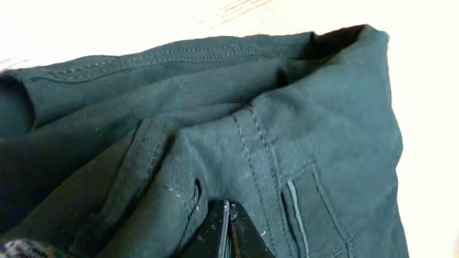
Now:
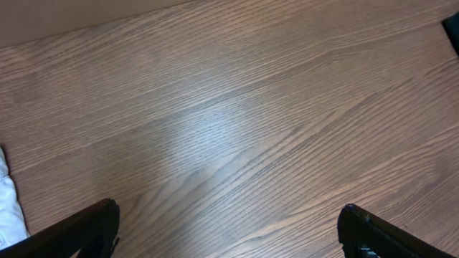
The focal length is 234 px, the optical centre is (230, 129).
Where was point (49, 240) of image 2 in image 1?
on the gripper
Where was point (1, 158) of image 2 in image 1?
out of view
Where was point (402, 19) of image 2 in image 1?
out of view
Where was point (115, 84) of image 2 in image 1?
out of view
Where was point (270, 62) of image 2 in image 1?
out of view
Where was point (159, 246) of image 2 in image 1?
out of view
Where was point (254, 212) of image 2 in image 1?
out of view
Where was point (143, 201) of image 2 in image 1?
out of view
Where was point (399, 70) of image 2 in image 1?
out of view
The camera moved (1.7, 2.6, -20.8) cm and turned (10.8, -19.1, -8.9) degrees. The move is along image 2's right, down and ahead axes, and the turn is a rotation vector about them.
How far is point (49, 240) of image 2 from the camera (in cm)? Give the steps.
In image 1: it moves with the camera, so can't triangulate
Estimated depth ≈ 6.1 cm
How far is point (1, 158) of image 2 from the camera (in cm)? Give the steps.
In image 1: out of view, so can't triangulate
Estimated depth ≈ 28.4 cm
